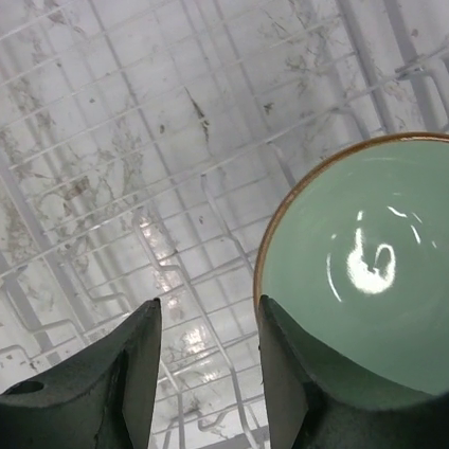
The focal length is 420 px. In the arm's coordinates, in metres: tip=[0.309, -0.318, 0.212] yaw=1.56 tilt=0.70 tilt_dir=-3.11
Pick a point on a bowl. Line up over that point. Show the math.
Bowl: pixel (403, 251)
Where the gripper would land: (221, 235)
Offset right in the picture ≈ 0.086 m
Offset up in the picture ≈ 0.013 m, ignoring height (the point only appears below the landing spot because of the viewpoint)
Picture right, in the arm's axes = (cos(yaw), sin(yaw)) = (cos(1.56), sin(1.56)) = (0.011, 1.000)
Picture up, in the arm's axes = (-sin(yaw), cos(yaw)) = (-1.000, 0.011)
Move = offset right · picture right + offset up · picture up = 0.086 · (0.011, 1.000) + 0.013 · (-1.000, 0.011) = (-0.012, 0.086) m
New position = tip + move = (0.309, -0.318) + (-0.012, 0.086) = (0.297, -0.232) m
Distance to move = √((-0.012)² + 0.086²) = 0.087 m
Lined up to begin with (within 0.02 m)? 0.087 ≥ 0.02, so no
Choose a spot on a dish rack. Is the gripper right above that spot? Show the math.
Dish rack: pixel (145, 131)
Where the gripper would land: (221, 235)
Offset right in the picture ≈ -0.061 m
Offset up in the picture ≈ 0.083 m
Picture right, in the arm's axes = (cos(yaw), sin(yaw)) = (cos(1.56), sin(1.56)) = (0.011, 1.000)
Picture up, in the arm's axes = (-sin(yaw), cos(yaw)) = (-1.000, 0.011)
Move = offset right · picture right + offset up · picture up = -0.061 · (0.011, 1.000) + 0.083 · (-1.000, 0.011) = (-0.084, -0.060) m
New position = tip + move = (0.309, -0.318) + (-0.084, -0.060) = (0.225, -0.378) m
Distance to move = √((-0.084)² + (-0.060)²) = 0.103 m
Lined up (within 0.02 m)? 0.103 ≥ 0.02, so no
